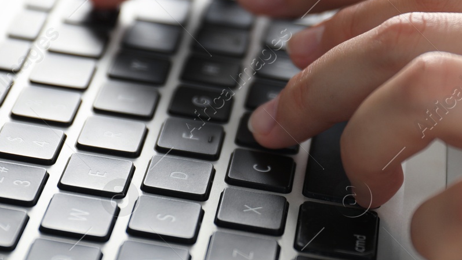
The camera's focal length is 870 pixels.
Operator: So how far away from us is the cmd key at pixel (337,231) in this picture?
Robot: approx. 179 millimetres
